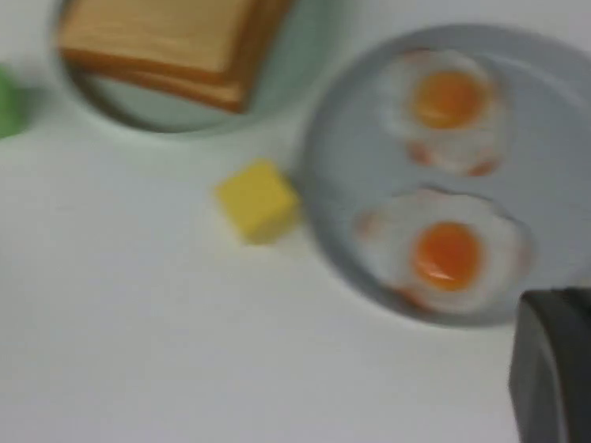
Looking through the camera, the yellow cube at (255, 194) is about 38.9 centimetres away.
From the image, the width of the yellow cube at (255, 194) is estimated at 3.7 centimetres.
